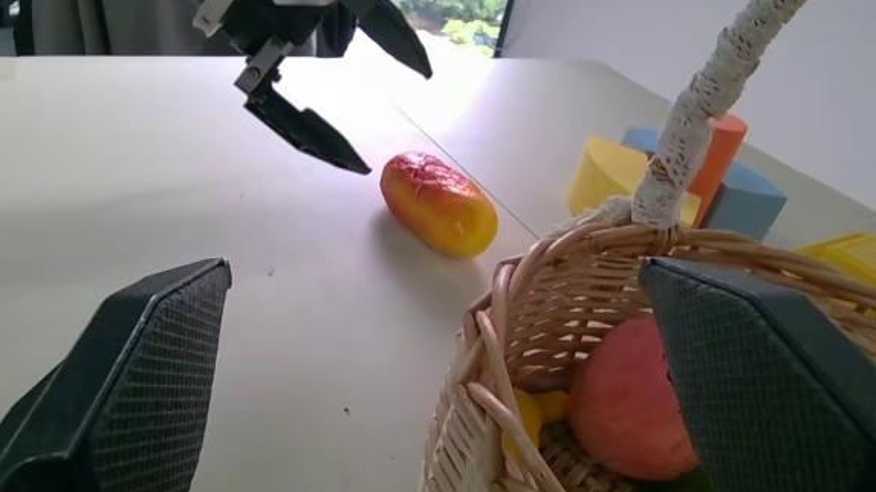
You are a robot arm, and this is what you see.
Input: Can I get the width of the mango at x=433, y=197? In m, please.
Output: Around 0.053m, I'd say.
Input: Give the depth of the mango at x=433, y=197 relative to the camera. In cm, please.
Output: About 39.8cm.
